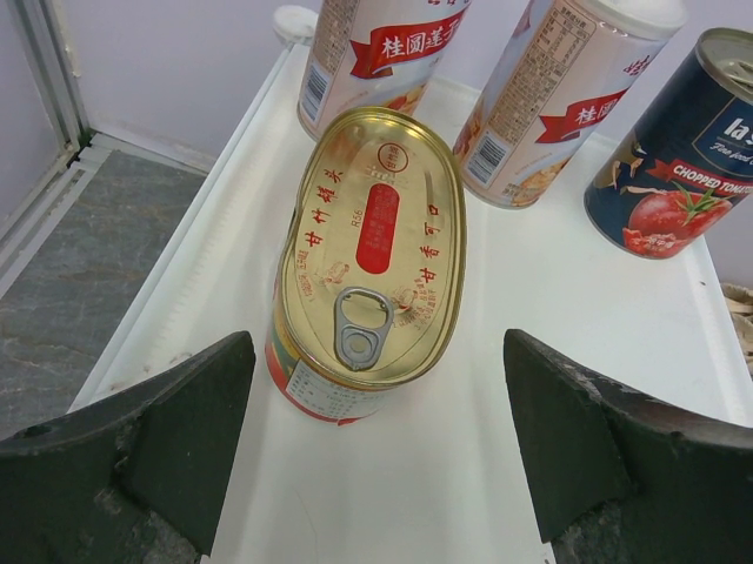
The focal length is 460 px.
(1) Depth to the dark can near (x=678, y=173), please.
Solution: Depth: 9.5 in.
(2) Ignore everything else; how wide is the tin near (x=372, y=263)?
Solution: Roughly 2.7 in.
